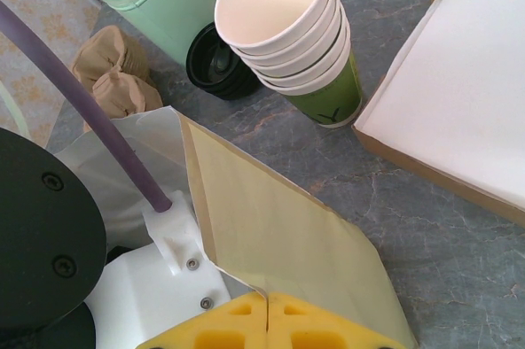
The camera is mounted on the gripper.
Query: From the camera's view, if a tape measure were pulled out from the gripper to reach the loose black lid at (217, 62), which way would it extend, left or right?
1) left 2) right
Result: 1) left
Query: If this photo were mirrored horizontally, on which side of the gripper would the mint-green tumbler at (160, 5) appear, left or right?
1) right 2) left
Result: 1) right
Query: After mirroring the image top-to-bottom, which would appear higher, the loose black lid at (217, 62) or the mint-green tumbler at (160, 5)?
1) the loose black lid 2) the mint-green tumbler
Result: 1) the loose black lid
